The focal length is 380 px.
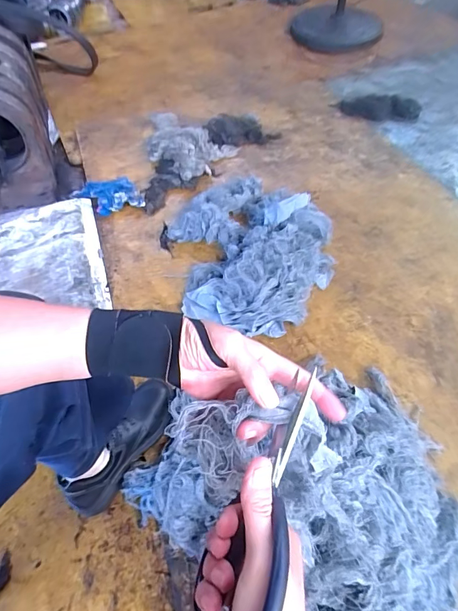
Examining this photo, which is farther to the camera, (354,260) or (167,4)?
(167,4)

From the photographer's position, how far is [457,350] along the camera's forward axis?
84.1 cm

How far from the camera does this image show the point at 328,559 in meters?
0.510

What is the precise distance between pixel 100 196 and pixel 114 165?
0.180m

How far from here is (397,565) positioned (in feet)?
1.698

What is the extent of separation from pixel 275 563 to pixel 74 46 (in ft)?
6.669

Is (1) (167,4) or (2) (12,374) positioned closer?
(2) (12,374)

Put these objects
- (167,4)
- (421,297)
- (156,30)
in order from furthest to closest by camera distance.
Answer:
(167,4)
(156,30)
(421,297)

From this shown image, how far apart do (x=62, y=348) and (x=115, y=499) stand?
502mm

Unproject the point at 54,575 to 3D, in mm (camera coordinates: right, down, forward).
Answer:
(-293, 453, 640)

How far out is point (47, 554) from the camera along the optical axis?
0.659 metres

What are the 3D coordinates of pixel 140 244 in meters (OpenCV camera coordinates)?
(-0.245, -0.170, 1.060)

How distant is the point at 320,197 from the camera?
1.115m

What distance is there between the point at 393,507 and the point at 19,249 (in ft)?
3.521

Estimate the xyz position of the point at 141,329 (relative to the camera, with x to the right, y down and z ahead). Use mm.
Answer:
(-75, 20, 327)

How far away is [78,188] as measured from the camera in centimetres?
116.6

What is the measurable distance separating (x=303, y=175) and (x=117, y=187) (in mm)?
567

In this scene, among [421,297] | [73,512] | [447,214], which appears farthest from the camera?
[447,214]

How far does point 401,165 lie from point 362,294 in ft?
1.685

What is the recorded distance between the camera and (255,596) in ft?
0.692

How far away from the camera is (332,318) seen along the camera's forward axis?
0.899 metres

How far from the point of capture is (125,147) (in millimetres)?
1288

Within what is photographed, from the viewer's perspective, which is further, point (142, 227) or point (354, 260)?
point (142, 227)
